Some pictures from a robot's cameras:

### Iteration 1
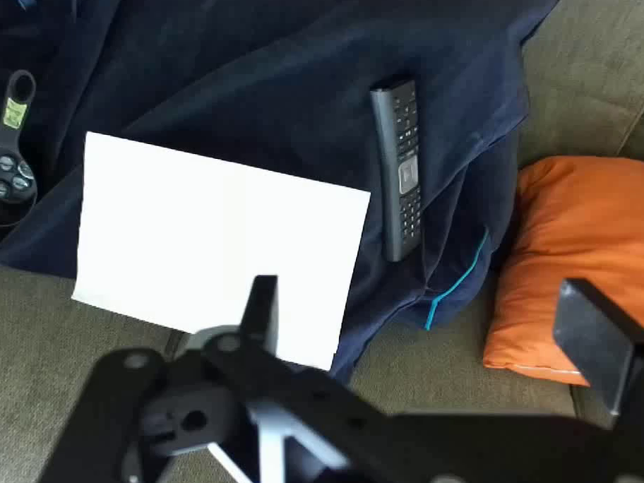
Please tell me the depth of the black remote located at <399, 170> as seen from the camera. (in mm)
510 millimeters
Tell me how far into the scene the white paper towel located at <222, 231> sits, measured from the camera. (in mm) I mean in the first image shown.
503 millimeters

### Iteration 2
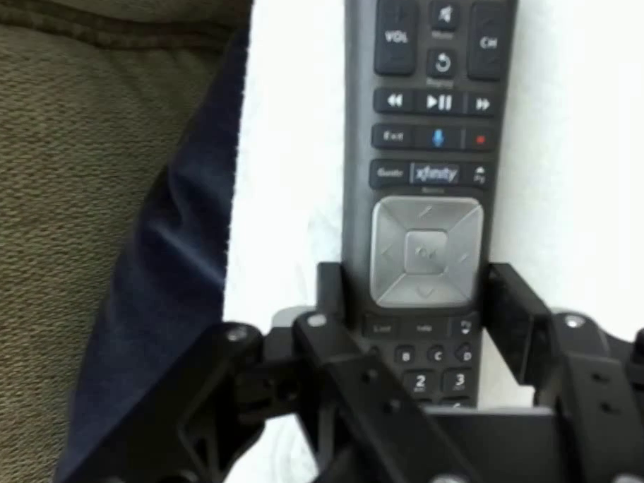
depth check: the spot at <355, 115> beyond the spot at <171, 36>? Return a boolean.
false
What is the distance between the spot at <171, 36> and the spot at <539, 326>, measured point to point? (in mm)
266 millimeters
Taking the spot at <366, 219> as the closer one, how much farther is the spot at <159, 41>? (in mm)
151 millimeters
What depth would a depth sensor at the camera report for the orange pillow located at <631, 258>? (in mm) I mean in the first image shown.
647 millimeters

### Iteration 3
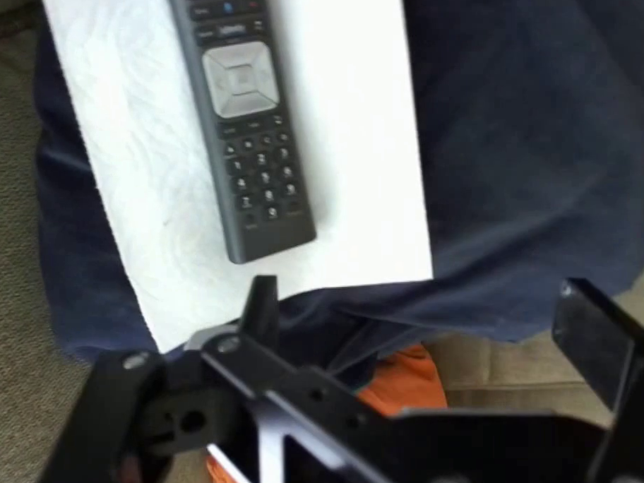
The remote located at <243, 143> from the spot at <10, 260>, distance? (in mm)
195 millimeters
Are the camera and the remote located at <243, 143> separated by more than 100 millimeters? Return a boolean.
true
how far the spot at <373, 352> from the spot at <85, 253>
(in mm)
239 millimeters
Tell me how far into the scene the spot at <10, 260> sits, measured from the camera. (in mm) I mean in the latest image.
338 millimeters
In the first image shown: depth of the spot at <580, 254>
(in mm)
663 millimeters
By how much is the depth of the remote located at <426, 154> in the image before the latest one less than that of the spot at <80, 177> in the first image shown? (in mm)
378 millimeters
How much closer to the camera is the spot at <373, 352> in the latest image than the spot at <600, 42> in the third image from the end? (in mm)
284 millimeters
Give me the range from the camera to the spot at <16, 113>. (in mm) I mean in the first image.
502 millimeters
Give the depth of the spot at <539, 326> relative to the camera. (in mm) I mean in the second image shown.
130 millimeters
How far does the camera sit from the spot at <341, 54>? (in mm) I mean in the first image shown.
482 millimeters
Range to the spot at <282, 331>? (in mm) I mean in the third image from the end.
516 millimeters
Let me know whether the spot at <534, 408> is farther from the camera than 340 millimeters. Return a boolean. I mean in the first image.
true
